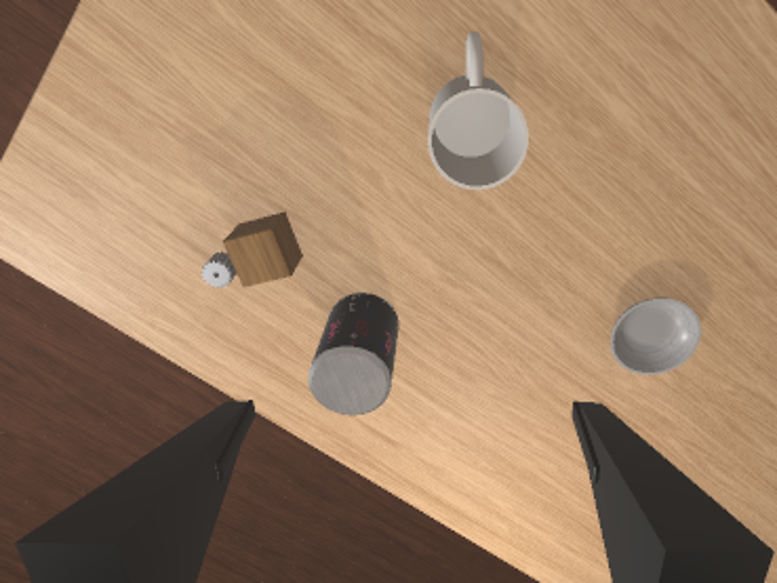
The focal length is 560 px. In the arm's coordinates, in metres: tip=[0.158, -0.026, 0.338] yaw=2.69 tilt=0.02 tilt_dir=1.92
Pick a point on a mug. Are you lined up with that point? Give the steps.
Mug: at (476, 127)
Going straight down, the gripper lands at: (429, 153)
Offset right in the picture ≈ 0.041 m
Offset up in the picture ≈ 0.001 m
Picture right, in the arm's axes = (cos(yaw), sin(yaw)) = (cos(2.69), sin(2.69)) = (-0.900, 0.436)
Picture up, in the arm's axes = (-sin(yaw), cos(yaw)) = (-0.436, -0.900)
Move = offset right × picture right + offset up × picture up = 0.041 × (-0.900, 0.436) + 0.001 × (-0.436, -0.900) = (-0.037, 0.017) m
New position = tip + move = (0.158, -0.026) + (-0.037, 0.017) = (0.121, -0.009) m
Length of the move = √((-0.037)² + 0.017²) = 0.041 m
Lined up (within 0.02 m)? 0.041 ≥ 0.02, so no
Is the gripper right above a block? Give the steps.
Block: at (264, 249)
Going straight down, the gripper lands at: (429, 153)
Offset right in the picture ≈ -0.152 m
Offset up in the picture ≈ -0.098 m
Picture right, in the arm's axes = (cos(yaw), sin(yaw)) = (cos(2.69), sin(2.69)) = (-0.900, 0.436)
Picture up, in the arm's axes = (-sin(yaw), cos(yaw)) = (-0.436, -0.900)
Move = offset right × picture right + offset up × picture up = -0.152 × (-0.900, 0.436) + (-0.098) × (-0.436, -0.900) = (0.180, 0.022) m
New position = tip + move = (0.158, -0.026) + (0.180, 0.022) = (0.338, -0.004) m
Length of the move = √(0.180² + 0.022²) = 0.181 m
Lined up (within 0.02 m)? 0.181 ≥ 0.02, so no
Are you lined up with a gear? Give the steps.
Gear: at (217, 270)
Going straight down, the gripper lands at: (429, 153)
Offset right in the picture ≈ -0.209 m
Offset up in the picture ≈ -0.130 m
Picture right, in the arm's axes = (cos(yaw), sin(yaw)) = (cos(2.69), sin(2.69)) = (-0.900, 0.436)
Picture up, in the arm's axes = (-sin(yaw), cos(yaw)) = (-0.436, -0.900)
Move = offset right × picture right + offset up × picture up = -0.209 × (-0.900, 0.436) + (-0.130) × (-0.436, -0.900) = (0.245, 0.026) m
New position = tip + move = (0.158, -0.026) + (0.245, 0.026) = (0.403, 0.000) m
Length of the move = √(0.245² + 0.026²) = 0.246 m
Lined up (within 0.02 m)? 0.246 ≥ 0.02, so no
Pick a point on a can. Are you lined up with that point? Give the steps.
Can: at (354, 354)
Going straight down, the gripper lands at: (429, 153)
Offset right in the picture ≈ -0.066 m
Offset up in the picture ≈ -0.170 m
Picture right, in the arm's axes = (cos(yaw), sin(yaw)) = (cos(2.69), sin(2.69)) = (-0.900, 0.436)
Picture up, in the arm's axes = (-sin(yaw), cos(yaw)) = (-0.436, -0.900)
Move = offset right × picture right + offset up × picture up = -0.066 × (-0.900, 0.436) + (-0.170) × (-0.436, -0.900) = (0.134, 0.124) m
New position = tip + move = (0.158, -0.026) + (0.134, 0.124) = (0.292, 0.098) m
Length of the move = √(0.134² + 0.124²) = 0.183 m
Lined up (within 0.02 m)? 0.183 ≥ 0.02, so no
